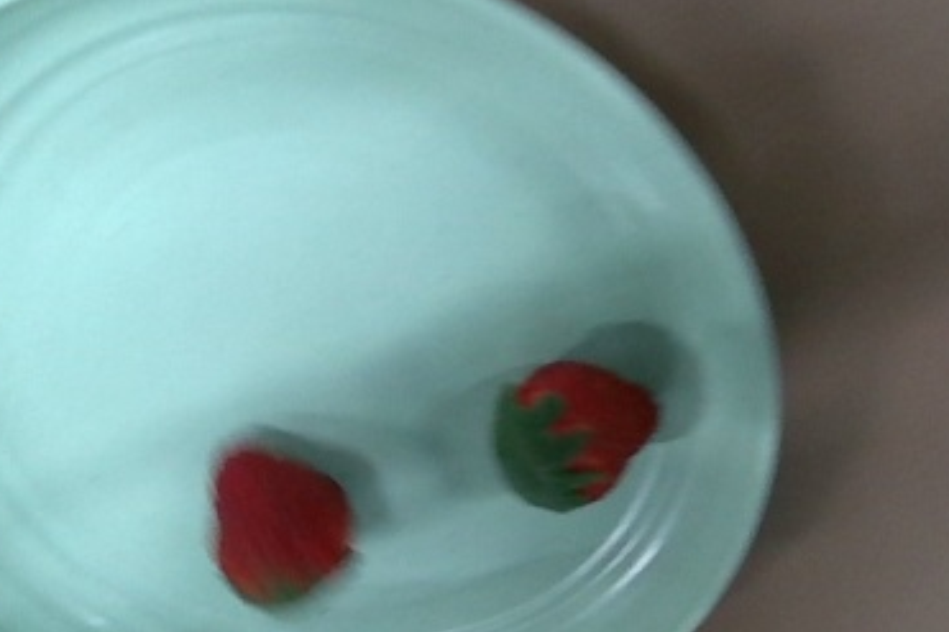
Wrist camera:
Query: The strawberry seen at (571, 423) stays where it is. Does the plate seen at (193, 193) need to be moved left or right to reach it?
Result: right
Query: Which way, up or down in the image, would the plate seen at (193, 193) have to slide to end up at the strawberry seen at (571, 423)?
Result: down
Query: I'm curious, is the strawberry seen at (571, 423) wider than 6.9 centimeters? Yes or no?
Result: no
